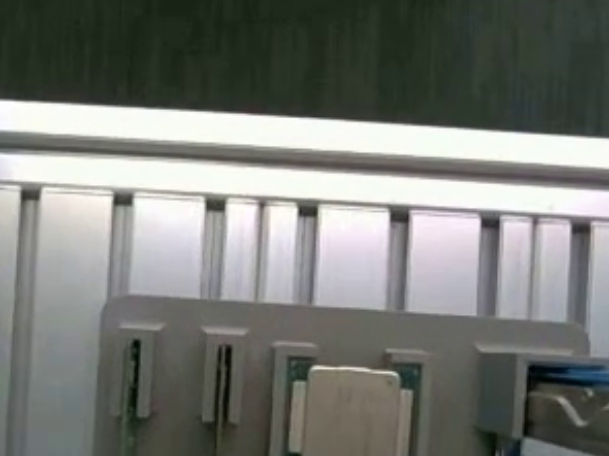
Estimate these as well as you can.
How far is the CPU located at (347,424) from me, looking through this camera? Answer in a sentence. The estimated depth of the CPU located at (347,424) from the camera is 325 mm.
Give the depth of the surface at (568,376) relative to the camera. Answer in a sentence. Measured from the camera, the surface at (568,376) is 306 mm away.
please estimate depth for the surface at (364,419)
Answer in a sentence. The camera's distance to the surface at (364,419) comes out to 326 mm.
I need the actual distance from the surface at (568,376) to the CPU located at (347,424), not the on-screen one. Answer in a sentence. distance from the surface at (568,376) to the CPU located at (347,424) is roughly 85 mm
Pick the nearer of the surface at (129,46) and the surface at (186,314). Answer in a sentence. Between the surface at (129,46) and the surface at (186,314), the one that comes first in depth is the surface at (186,314).
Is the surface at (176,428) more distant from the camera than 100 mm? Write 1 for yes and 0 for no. 1
